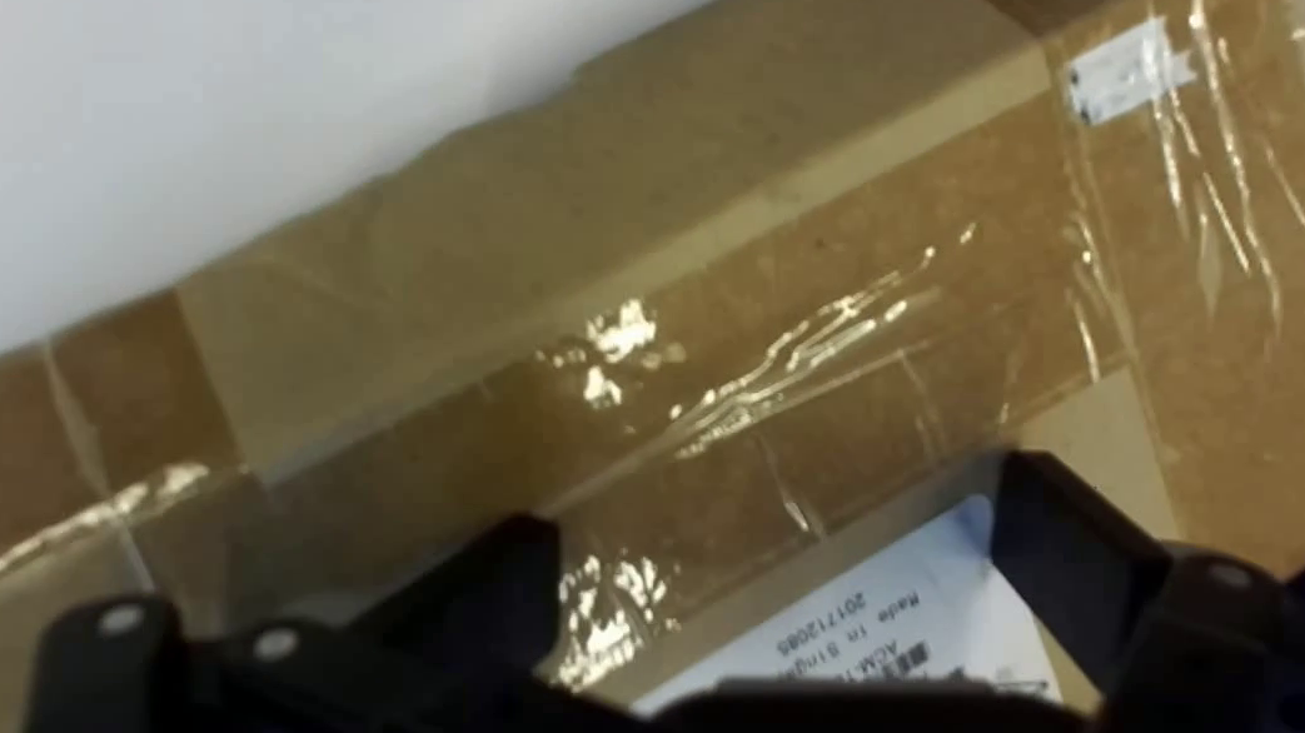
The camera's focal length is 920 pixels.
Is the printed white label at pixel <1127, 70>'s width under 2.3 cm?
Answer: yes
